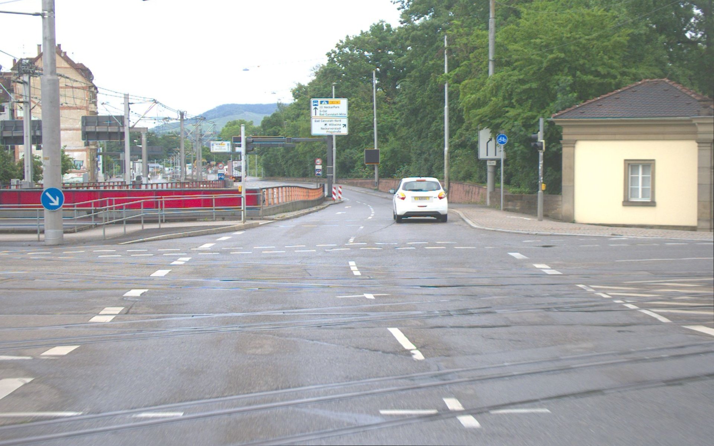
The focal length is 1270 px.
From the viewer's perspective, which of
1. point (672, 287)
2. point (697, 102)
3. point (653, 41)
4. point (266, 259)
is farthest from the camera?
point (653, 41)

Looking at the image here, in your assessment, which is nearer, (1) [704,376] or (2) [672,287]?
(1) [704,376]

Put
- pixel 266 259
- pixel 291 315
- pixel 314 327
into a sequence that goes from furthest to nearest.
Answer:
pixel 266 259 > pixel 291 315 > pixel 314 327

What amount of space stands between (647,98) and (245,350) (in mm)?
39668

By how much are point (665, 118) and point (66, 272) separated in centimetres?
3135

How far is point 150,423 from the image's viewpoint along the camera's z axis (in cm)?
853

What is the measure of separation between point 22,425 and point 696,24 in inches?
2298

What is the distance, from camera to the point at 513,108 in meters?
55.9

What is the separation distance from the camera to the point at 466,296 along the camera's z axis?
18.0m

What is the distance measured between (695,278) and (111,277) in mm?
9502

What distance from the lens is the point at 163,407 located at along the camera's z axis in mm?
9048

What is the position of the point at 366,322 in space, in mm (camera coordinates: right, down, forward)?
(145, 1217, 14948)

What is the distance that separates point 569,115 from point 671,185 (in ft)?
15.4

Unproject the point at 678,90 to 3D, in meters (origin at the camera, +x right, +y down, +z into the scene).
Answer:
(12.56, -4.95, 49.39)

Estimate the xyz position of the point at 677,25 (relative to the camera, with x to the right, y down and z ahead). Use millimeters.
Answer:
(17399, -10339, 68625)

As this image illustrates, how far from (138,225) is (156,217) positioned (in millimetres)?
2365

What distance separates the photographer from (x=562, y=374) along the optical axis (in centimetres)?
1086

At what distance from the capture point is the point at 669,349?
1242 cm

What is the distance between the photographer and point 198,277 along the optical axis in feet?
68.7

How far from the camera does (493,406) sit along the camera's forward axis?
921cm

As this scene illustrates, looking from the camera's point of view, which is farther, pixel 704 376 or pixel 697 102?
pixel 697 102

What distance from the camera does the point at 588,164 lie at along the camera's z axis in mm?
49654
